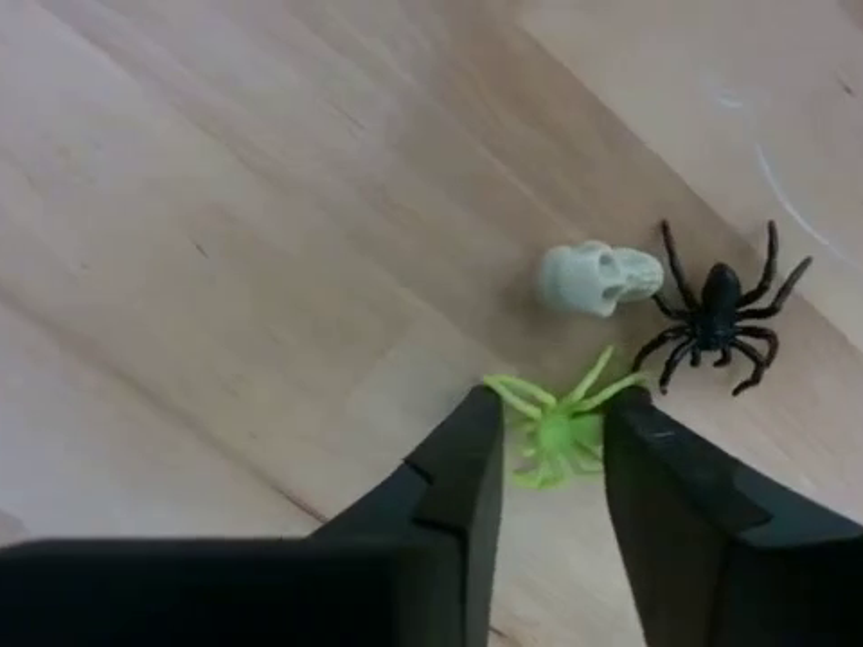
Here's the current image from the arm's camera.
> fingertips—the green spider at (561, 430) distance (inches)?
0.2 in.
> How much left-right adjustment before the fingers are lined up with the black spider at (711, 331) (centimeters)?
Right: 2.3 cm.
